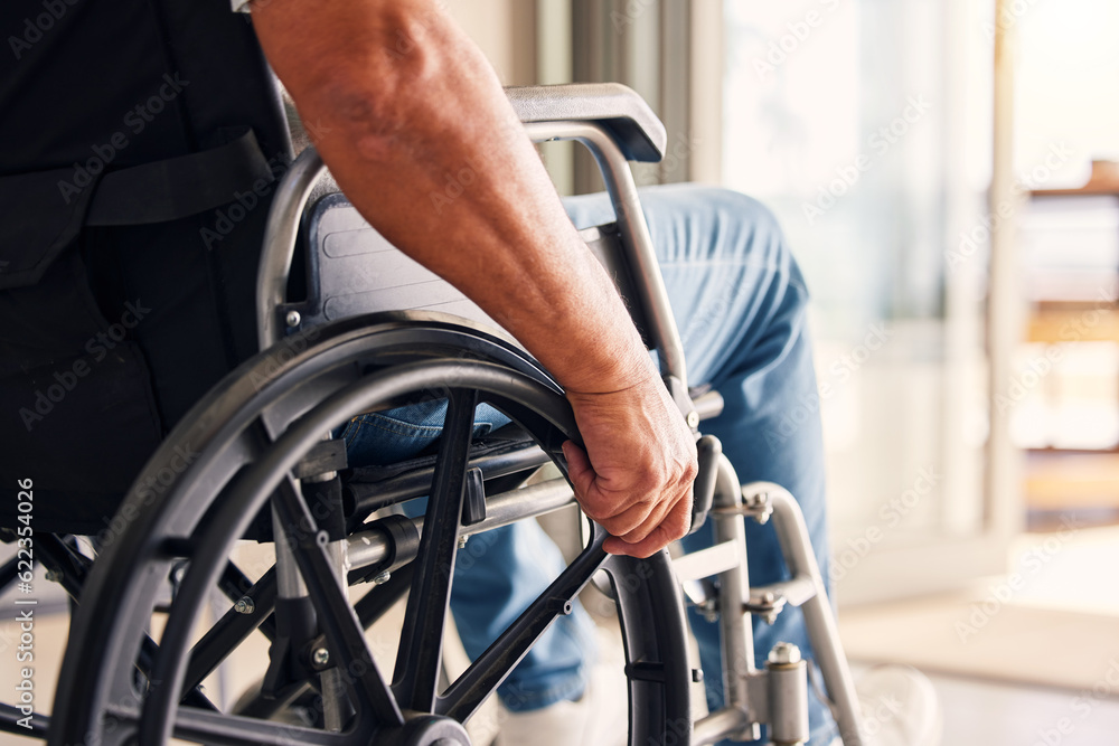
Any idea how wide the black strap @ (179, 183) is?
3.7 cm
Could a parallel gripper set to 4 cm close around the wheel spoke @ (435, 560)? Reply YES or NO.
YES
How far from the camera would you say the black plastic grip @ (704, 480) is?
123.5 cm
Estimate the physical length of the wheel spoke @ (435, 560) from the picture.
22.6 cm
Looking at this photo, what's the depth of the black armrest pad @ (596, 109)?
114.3 cm
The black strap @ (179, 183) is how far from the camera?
98.7 cm
